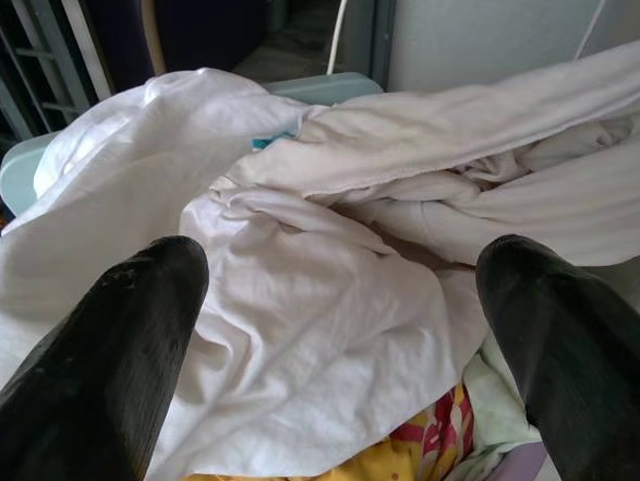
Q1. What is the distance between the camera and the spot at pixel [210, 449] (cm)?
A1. about 16.5 cm

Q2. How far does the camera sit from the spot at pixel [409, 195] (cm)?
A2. about 25.0 cm

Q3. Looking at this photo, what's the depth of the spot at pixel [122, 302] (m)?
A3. about 0.068 m

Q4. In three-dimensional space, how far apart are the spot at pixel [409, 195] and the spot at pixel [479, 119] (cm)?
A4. about 5.3 cm

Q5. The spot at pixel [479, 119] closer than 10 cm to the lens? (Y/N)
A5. N

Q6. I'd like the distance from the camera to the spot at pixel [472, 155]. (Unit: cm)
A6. about 22.8 cm

